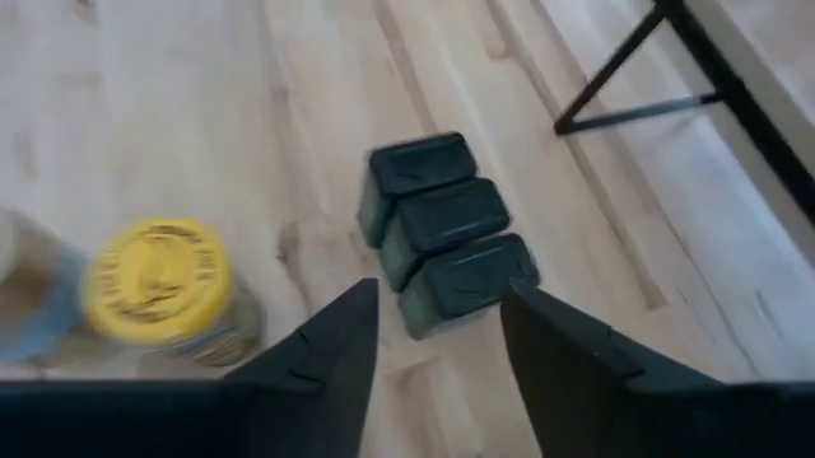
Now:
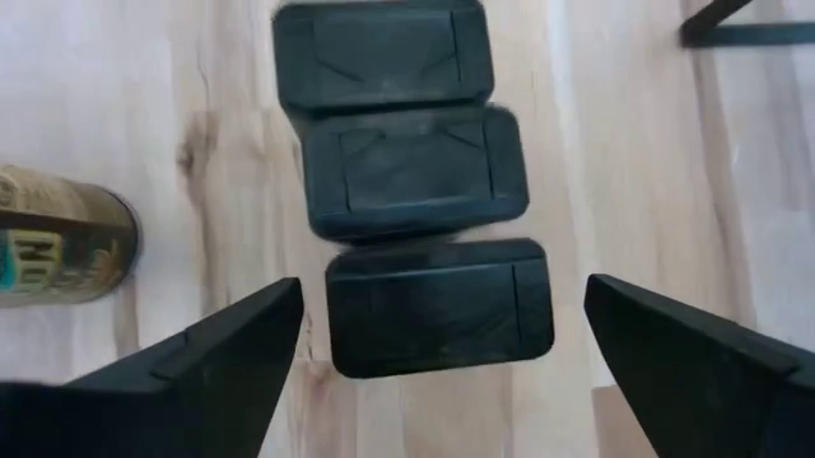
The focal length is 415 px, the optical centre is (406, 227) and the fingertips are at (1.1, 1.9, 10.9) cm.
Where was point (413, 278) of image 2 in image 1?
[466, 262]
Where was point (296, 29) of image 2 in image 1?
[382, 161]
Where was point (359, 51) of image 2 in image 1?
[413, 165]
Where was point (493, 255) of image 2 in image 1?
[499, 243]
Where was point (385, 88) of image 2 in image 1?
[429, 179]
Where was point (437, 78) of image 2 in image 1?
[451, 170]
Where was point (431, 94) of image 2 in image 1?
[451, 178]
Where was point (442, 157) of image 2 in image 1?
[466, 205]
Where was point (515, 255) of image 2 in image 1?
[509, 240]
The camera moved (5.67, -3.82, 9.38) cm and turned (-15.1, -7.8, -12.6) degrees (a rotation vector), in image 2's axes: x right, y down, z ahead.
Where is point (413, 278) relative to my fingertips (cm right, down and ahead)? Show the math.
Same point in image 1: (466, 262)
Lens distortion: small
With the camera's turn undone = (466, 262) rotated by (15.1, 7.8, 12.6) degrees = (529, 171)
Parallax in x = 529 - 413 = 116 px
Pixels from centre = 529 - 406 = 123 px
Depth = (focal length × move right - pixels from centre × move ahead) / parallax = (415 × 5.67 - 123 × 9.38) / 116 = (2353.05 - 1153.74) / 116 = 1199.31 / 116 = 10.3 cm
Right of the camera = (x - centre x) × depth / focal length = (413 - 406) × 10.3 / 415 = 0.2 cm
Down from the camera = (y - centre y) × depth / focal length = (278 - 227) × 10.3 / 415 = 1.3 cm
From the fingertips = (right, down, depth) - fingertips = (0.2, 1.3, 10.3) - (1.1, 1.9, 10.9) = (-0.9, -0.6, -0.6) cm
Between the fingers? yes
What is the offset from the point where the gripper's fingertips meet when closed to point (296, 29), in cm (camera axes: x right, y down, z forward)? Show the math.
Same point in image 1: (382, 161)
Lens distortion: small
With the camera's turn undone = (382, 161) rotated by (15.1, 7.8, 12.6) degrees = (468, 44)
Parallax in x = 468 - 296 = 172 px
Pixels from centre = 468 - 406 = 62 px
Depth = (focal length × move right - pixels from centre × move ahead) / parallax = (415 × 5.67 - 62 × 9.38) / 172 = (2353.05 - 581.56) / 172 = 1771.49 / 172 = 10.3 cm
Right of the camera = (x - centre x) × depth / focal length = (296 - 406) × 10.3 / 415 = -2.7 cm
Down from the camera = (y - centre y) × depth / focal length = (29 - 227) × 10.3 / 415 = -4.9 cm
From the fingertips = (right, down, depth) - fingertips = (-2.7, -4.9, 10.3) - (1.1, 1.9, 10.9) = (-3.8, -6.8, -0.6) cm
Between the fingers? no
